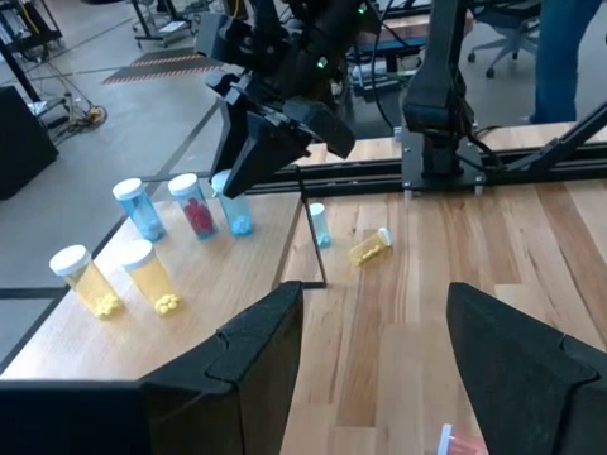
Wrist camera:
Length of the straight line joining the spot at (119, 128) and the spot at (502, 111)? Measure in cm. A rough figure will do. Reply in plain English.
I'd say 294cm.
Between the spot at (119, 128) and the spot at (266, 108), which is nearer the lens? Reply in plain English.
Should be the spot at (266, 108).
dist the spot at (123, 156) to the spot at (32, 24)? Measure in cm. A rough figure will do. Reply in plain English.
Best guess: 303cm.
For this image, is the spot at (123, 156) less than 200cm away from the camera?
no
Which of the spot at (462, 127) or the spot at (498, 271) is the shorter distance from the camera? Reply in plain English.
The spot at (498, 271), I think.
The spot at (502, 111) and the spot at (32, 24): which is further from the camera? Reply in plain English.
The farther one is the spot at (32, 24).
